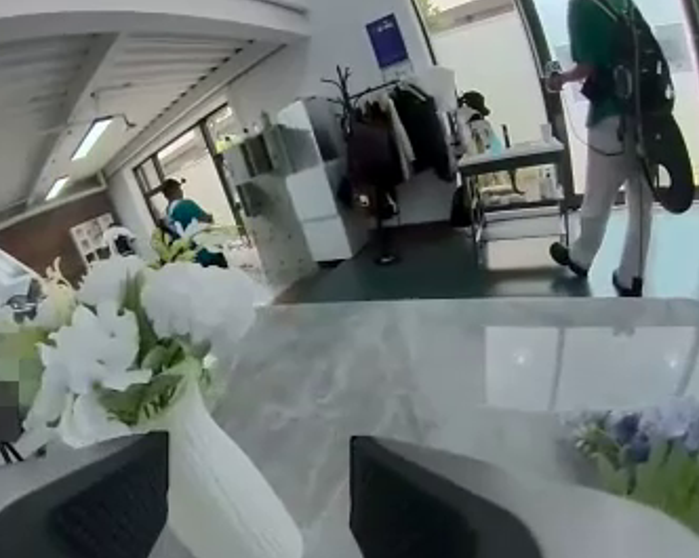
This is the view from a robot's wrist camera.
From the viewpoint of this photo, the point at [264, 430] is 43.4 centimetres away.
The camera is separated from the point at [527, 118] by 277.2 centimetres.
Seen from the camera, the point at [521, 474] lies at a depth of 30.1 centimetres.
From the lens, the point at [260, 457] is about 38.7 centimetres away.
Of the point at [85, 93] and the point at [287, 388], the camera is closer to the point at [287, 388].
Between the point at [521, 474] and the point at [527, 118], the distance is 333.8 centimetres.
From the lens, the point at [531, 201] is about 224.1 centimetres away.
